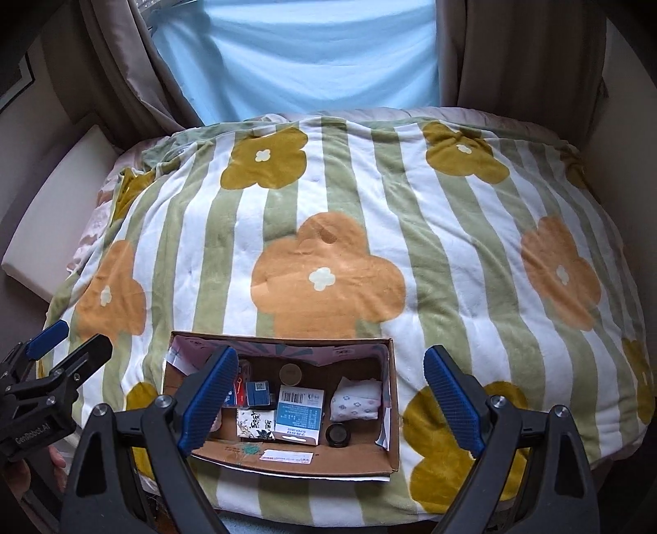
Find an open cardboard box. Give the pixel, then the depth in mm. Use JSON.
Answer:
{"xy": [353, 454], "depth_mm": 263}

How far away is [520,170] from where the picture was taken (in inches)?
19.86

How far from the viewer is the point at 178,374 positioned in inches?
11.23

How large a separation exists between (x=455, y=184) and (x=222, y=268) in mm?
542

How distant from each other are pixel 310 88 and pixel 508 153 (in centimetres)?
72.5

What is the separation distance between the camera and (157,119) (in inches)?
25.30

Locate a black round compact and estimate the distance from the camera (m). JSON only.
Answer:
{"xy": [338, 433], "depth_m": 0.297}

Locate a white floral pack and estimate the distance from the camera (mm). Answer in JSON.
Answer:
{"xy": [356, 401], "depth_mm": 306}

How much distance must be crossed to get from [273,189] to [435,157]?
412mm

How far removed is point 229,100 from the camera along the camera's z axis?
0.73m

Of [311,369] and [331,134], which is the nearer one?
[311,369]

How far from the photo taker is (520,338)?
1.053 ft

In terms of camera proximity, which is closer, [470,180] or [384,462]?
[384,462]

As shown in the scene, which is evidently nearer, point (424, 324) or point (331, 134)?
point (424, 324)

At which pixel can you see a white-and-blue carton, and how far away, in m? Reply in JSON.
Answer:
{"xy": [300, 413], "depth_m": 0.316}

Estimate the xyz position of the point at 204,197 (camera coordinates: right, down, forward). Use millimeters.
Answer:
(-305, -199, 539)

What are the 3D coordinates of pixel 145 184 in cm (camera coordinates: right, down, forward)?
(-56.7, -29.3, 58.8)

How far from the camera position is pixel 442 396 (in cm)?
9.0

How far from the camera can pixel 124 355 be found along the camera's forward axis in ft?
1.29

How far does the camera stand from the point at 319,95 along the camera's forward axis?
2.552ft

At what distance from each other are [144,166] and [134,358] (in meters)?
0.62
